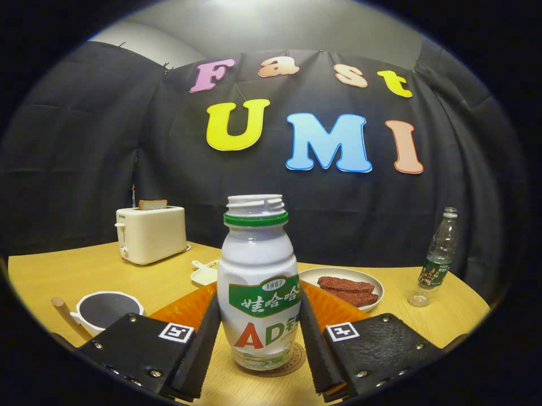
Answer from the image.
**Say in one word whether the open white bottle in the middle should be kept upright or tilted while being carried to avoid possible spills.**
Upright

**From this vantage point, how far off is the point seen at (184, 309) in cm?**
8.5 cm.

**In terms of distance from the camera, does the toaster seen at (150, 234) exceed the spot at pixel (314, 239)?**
No.

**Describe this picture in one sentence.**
A gripper is positioned around a white bottle with a green-and-white label on a wooden table, with a toaster, a plate of reddish-brown food and a clear bottle nearby, in front of a black curtain with colorful letters reading "Fast UMI".

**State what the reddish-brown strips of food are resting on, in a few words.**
On a white plate

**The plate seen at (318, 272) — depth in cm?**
41.2 cm.

